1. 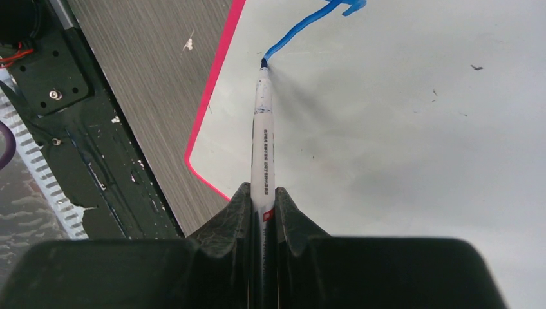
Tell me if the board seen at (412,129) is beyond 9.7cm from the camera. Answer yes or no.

yes

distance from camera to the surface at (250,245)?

The camera is 10.4cm from the surface at (250,245).

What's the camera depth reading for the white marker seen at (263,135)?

About 12.5cm from the camera.

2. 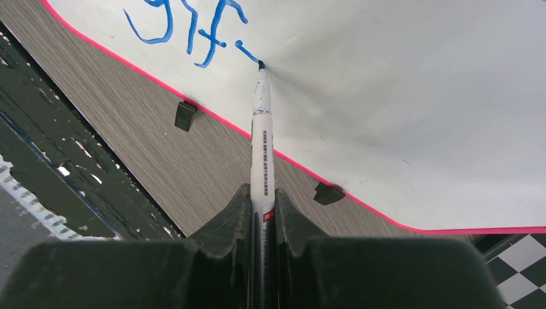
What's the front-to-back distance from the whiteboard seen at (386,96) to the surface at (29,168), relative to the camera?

15.2cm behind.

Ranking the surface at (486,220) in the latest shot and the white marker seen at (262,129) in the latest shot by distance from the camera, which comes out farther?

the surface at (486,220) in the latest shot

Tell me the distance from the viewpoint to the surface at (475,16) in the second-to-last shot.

Roughly 9.3cm.

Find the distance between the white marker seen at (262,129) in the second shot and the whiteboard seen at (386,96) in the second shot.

The distance is about 6.0cm.

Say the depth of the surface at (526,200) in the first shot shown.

That's 13.3cm.

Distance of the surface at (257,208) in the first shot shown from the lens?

Its depth is about 11.1cm.

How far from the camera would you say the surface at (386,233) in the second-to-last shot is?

That's 20.9cm.

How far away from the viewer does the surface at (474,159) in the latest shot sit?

Estimated at 13.8cm.

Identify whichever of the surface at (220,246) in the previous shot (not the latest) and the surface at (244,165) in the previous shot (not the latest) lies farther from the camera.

The surface at (244,165) in the previous shot (not the latest) is further away.

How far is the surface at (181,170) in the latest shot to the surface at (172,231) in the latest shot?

Close to 8.1cm.

